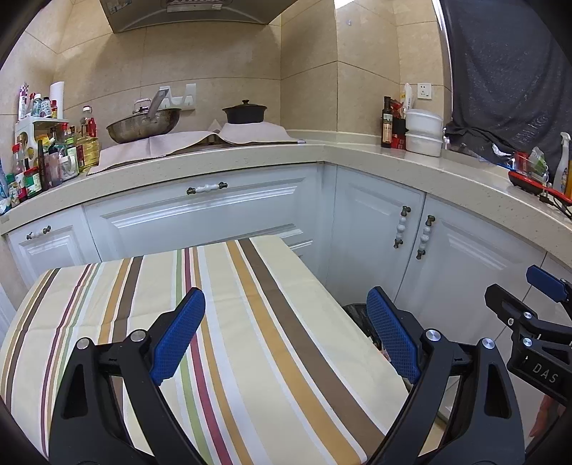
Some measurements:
Operator: The spot at (300, 268) — depth, in inches? Digits only.
Robot: 17.9
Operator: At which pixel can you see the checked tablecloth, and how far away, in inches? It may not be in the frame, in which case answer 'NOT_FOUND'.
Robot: NOT_FOUND
Operator: In terms of depth, which comes first from the camera: the spot at (436, 307) or the striped tablecloth at (215, 322)? It may not be in the frame, in which case answer 'NOT_FOUND'.
Robot: striped tablecloth at (215, 322)
